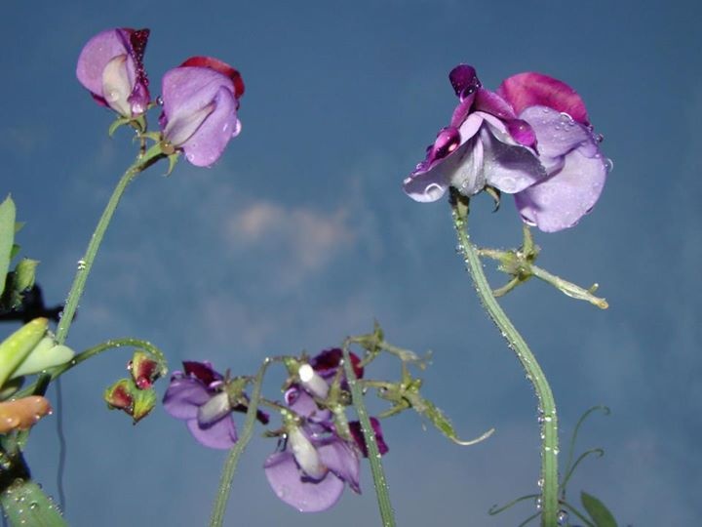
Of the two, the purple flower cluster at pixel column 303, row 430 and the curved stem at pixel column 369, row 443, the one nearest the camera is the curved stem.
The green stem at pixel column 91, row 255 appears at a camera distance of 40.4 cm.
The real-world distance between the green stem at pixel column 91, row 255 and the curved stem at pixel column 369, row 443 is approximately 11.0 cm.
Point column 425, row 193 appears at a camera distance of 41.2 cm.
